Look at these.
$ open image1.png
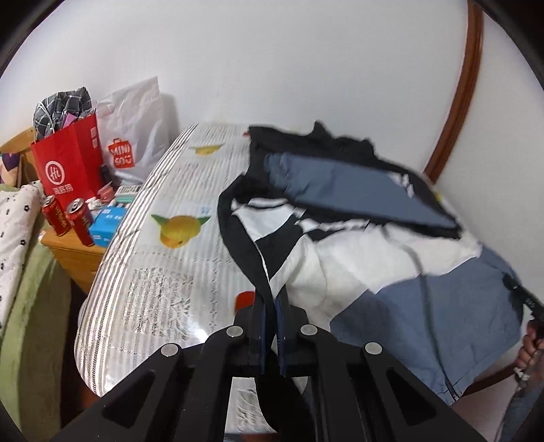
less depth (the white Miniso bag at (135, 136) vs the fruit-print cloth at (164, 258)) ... the fruit-print cloth
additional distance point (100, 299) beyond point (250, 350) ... 0.098 meters
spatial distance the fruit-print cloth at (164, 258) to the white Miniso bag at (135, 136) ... 0.454 meters
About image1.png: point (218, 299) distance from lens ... 0.208 meters
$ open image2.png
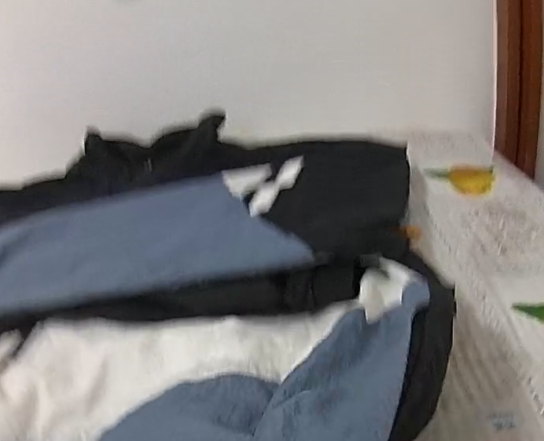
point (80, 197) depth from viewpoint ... 0.565 meters
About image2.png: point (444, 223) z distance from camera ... 0.424 meters
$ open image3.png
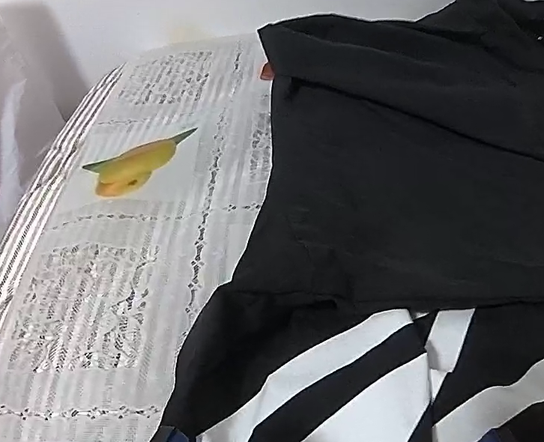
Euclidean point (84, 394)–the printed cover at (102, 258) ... 0.083 meters
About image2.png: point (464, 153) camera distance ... 0.590 meters
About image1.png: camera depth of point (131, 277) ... 0.200 meters
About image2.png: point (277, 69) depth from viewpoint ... 0.694 meters
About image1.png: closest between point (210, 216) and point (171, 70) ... point (210, 216)
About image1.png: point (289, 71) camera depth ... 0.466 meters
